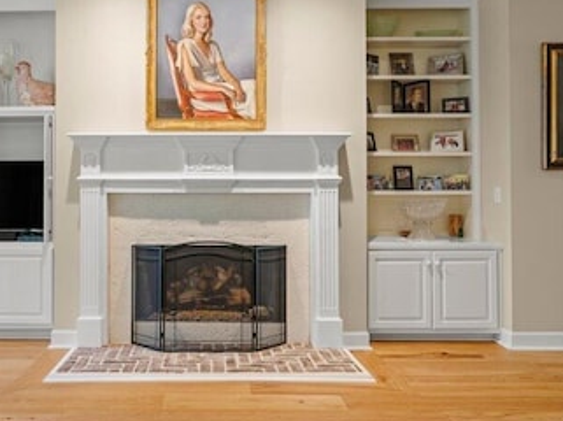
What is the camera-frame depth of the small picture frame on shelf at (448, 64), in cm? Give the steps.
Opposite edges: (426, 64), (466, 64)
Actual size across the line of sight ~ 32.4 cm
Size in the image = 466 - 426 = 40 px
Focal length ~ 590 px
Distance from the camera = focal length * actual size / size in the image = 590 * 32.4 / 40 = 477.9 cm
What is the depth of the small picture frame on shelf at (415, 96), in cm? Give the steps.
Opposite edges: (417, 80), (417, 113)
Actual size across the line of sight ~ 26.3 cm
Size in the image = 113 - 80 = 33 px
Distance from the camera = focal length * actual size / size in the image = 590 * 26.3 / 33 = 470.2 cm
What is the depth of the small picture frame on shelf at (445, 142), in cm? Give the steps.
Opposite edges: (429, 142), (465, 141)
Actual size across the line of sight ~ 28.8 cm
Size in the image = sqrt((465 - 429)**2 + (142 - 141)**2) = 36 px
Distance from the camera = focal length * actual size / size in the image = 590 * 28.8 / 36 = 472.0 cm
